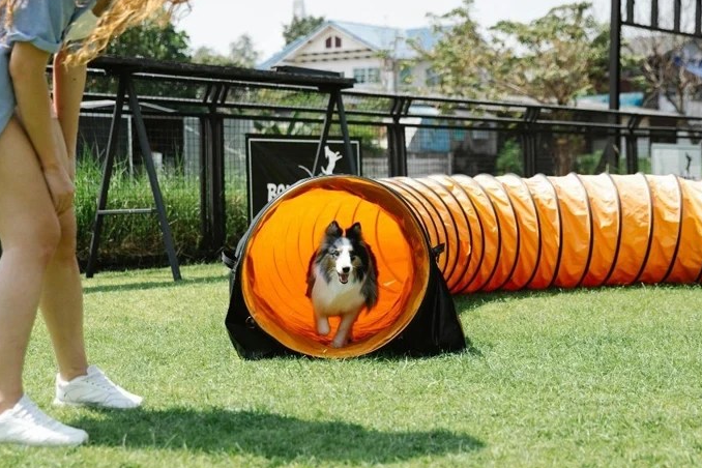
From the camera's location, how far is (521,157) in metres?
11.9

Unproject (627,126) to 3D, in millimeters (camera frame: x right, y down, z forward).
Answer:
(4340, -1678, 13628)

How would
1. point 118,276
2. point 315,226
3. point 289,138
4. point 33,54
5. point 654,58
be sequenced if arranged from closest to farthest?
point 33,54, point 315,226, point 118,276, point 289,138, point 654,58

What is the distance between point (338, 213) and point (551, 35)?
2871 cm

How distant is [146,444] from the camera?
2.70 meters

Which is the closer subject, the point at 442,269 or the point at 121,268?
the point at 442,269

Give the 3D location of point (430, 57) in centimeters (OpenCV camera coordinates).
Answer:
(317, -706, 3479)

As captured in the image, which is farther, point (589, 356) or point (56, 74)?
point (589, 356)

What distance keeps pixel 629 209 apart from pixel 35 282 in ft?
17.0

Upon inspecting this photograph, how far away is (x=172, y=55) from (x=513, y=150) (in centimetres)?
3082

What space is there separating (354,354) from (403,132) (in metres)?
6.29

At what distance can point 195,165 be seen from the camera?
894 cm

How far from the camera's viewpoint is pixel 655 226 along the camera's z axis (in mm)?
6724

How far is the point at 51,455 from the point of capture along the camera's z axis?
8.39ft

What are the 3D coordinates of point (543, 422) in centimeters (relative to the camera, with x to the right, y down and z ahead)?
(66, 65, 300)

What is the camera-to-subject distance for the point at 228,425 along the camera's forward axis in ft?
9.67

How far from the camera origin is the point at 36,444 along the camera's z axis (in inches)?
103

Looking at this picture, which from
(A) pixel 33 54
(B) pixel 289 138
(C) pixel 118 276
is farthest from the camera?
(B) pixel 289 138

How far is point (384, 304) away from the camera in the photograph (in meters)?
5.43

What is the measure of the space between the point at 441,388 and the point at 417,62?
35.5 meters

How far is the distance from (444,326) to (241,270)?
1026 mm

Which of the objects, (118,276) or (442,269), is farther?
(118,276)

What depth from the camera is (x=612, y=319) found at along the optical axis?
520cm
